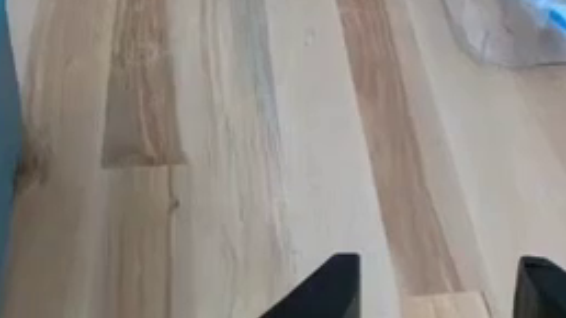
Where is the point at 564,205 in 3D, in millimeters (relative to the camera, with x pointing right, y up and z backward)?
(143, -23, -347)

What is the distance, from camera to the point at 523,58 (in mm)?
408

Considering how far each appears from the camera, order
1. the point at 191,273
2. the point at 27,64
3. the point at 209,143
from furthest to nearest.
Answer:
1. the point at 27,64
2. the point at 209,143
3. the point at 191,273

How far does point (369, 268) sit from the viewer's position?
0.324m

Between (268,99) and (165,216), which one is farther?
(268,99)

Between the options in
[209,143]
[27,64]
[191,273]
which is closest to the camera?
[191,273]

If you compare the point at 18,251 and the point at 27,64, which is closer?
the point at 18,251

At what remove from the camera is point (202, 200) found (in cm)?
34.8

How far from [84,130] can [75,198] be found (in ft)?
0.140

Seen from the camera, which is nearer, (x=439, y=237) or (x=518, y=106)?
(x=439, y=237)

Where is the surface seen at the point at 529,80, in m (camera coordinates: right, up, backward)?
(0.145, 0.046, -0.403)

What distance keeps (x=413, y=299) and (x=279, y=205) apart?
79 mm

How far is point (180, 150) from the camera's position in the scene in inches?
14.47

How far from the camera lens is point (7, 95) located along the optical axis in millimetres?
322

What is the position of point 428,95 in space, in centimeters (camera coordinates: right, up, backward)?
(8.3, 3.6, -39.4)

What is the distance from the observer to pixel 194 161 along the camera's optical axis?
364mm

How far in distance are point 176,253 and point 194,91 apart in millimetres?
102

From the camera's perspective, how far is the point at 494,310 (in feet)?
1.016

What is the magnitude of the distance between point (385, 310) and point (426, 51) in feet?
0.567

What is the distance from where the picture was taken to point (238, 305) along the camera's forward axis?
31.3 centimetres

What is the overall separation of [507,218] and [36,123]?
0.793 feet

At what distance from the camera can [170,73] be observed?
403 millimetres

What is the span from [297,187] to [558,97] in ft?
0.537
